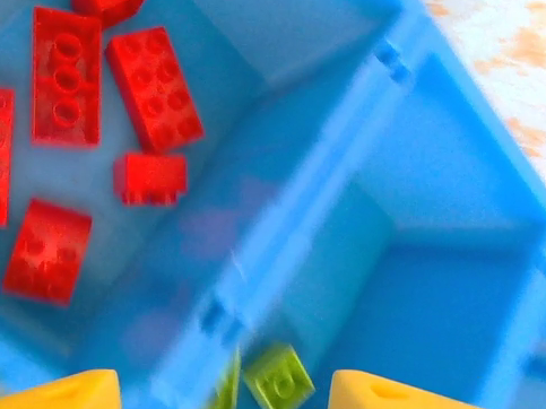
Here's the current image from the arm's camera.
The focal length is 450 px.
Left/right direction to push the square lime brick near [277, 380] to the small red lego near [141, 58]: left.
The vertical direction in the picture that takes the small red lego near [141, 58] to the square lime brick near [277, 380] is down.
